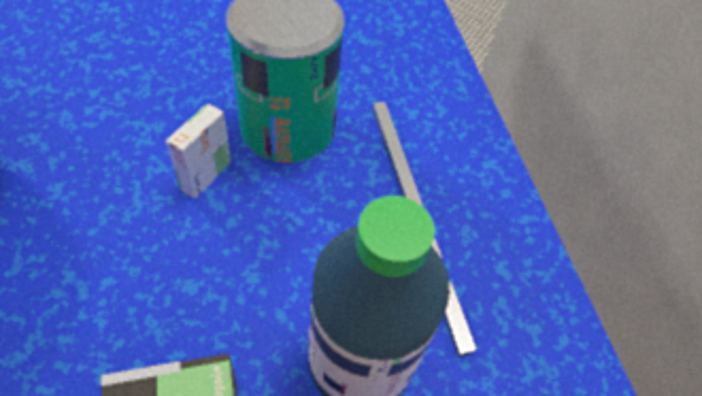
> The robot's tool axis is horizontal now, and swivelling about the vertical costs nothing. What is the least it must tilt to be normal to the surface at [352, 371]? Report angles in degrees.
0°
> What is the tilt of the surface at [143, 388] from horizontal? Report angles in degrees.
0°
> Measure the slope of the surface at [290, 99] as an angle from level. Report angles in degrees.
90°
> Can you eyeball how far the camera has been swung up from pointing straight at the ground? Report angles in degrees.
35°
